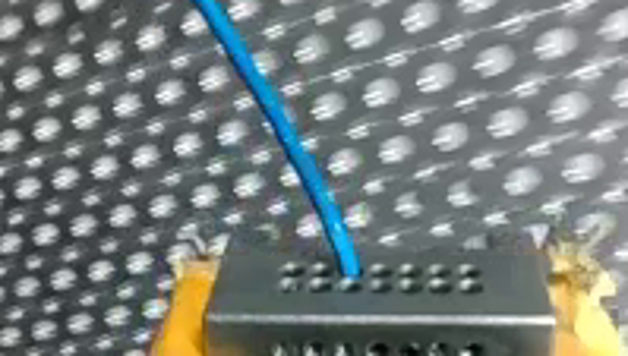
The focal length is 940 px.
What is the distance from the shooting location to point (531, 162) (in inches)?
12.14

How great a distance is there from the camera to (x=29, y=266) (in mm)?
411

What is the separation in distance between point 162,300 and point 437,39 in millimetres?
161

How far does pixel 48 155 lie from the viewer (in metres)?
0.39

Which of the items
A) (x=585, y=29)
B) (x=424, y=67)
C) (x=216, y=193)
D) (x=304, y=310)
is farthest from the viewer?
(x=216, y=193)

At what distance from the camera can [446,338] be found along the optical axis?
117 mm

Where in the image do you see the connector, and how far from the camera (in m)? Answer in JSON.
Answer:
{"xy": [377, 310], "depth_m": 0.118}

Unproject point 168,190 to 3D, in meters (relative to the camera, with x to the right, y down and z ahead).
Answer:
(-0.056, 0.005, 0.371)

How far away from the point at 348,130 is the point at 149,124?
8.1cm

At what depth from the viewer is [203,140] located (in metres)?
0.36

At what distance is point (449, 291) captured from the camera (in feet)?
0.39

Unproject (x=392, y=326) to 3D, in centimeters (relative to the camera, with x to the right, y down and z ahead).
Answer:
(1.0, 1.8, 11.6)

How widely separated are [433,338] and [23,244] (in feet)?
1.06

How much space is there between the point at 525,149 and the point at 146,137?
14.6 centimetres

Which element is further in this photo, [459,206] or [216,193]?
[216,193]

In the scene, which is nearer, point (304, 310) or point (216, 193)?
point (304, 310)

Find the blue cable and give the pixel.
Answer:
[260,89]

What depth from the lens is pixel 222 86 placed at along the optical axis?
0.35 meters

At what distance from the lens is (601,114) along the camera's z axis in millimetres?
294
